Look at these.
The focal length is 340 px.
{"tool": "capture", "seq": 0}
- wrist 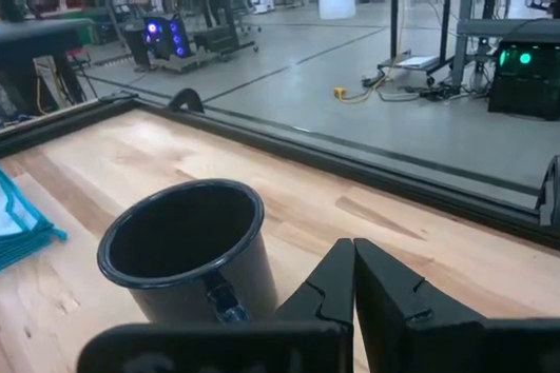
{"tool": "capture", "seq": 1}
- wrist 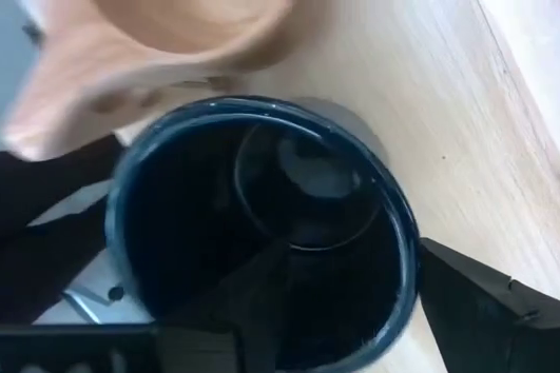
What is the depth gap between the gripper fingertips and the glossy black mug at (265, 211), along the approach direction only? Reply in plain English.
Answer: 0.065 meters along the approach axis.
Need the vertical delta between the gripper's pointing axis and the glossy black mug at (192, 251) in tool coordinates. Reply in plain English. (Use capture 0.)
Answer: Move 0.084 meters down.
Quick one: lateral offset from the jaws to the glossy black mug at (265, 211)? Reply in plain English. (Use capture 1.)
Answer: 0.038 meters left, more or less.
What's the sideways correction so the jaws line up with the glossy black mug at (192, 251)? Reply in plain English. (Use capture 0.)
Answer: 0.111 meters left, more or less.
